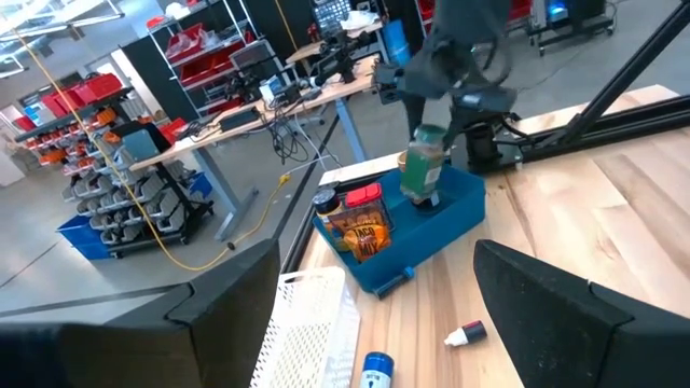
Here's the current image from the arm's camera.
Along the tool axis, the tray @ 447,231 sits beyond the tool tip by 38.8 cm.
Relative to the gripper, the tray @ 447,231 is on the right.
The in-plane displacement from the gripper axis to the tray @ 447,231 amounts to 14.1 cm to the right and 17.6 cm down.
